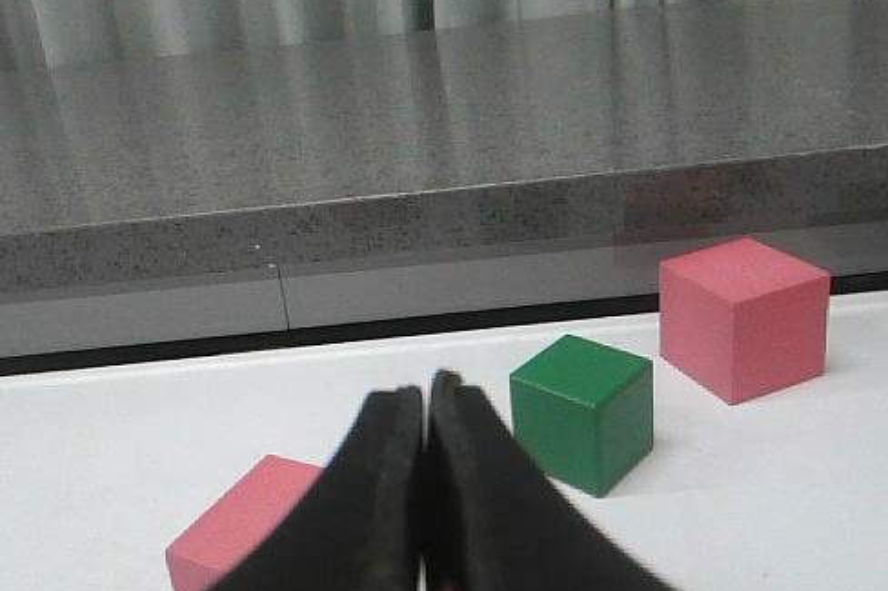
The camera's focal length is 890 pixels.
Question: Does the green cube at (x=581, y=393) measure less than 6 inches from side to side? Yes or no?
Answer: Yes.

